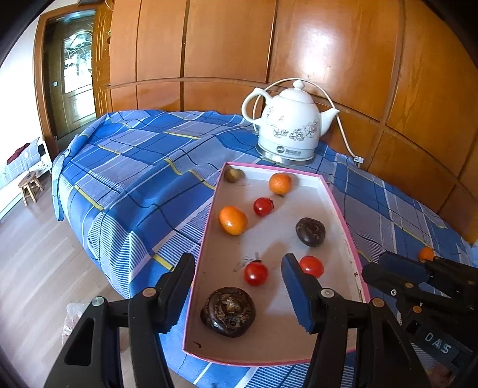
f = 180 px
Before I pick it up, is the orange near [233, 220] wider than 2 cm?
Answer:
Yes
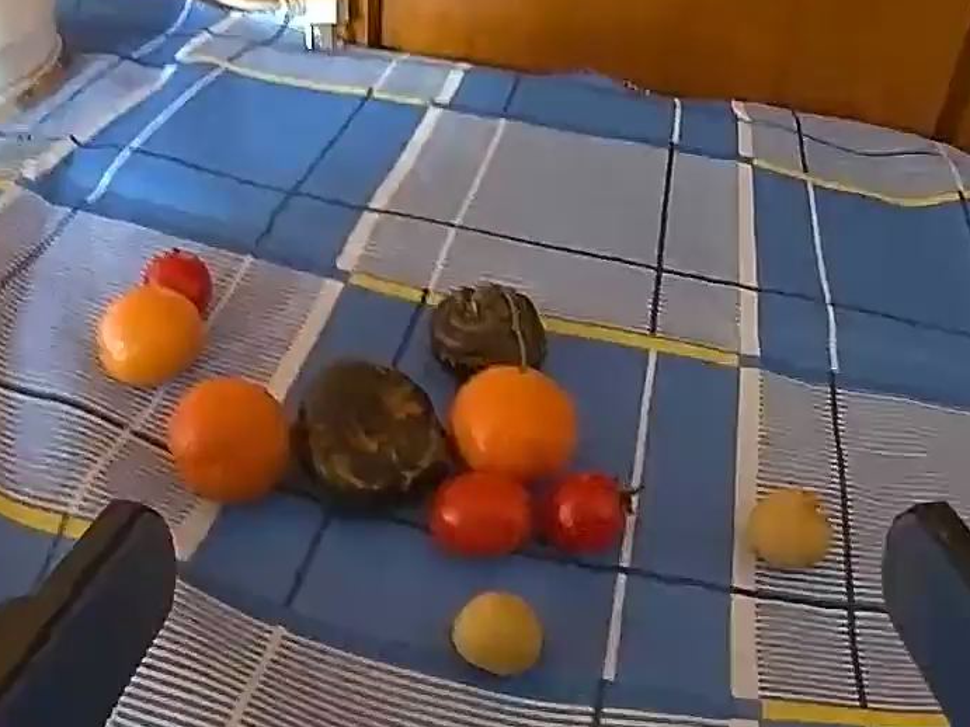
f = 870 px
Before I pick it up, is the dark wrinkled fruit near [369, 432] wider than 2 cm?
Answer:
Yes
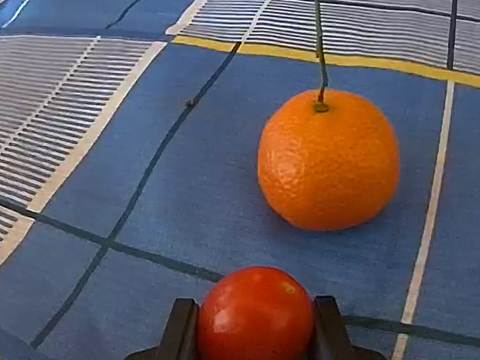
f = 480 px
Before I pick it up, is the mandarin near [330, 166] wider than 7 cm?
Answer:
No
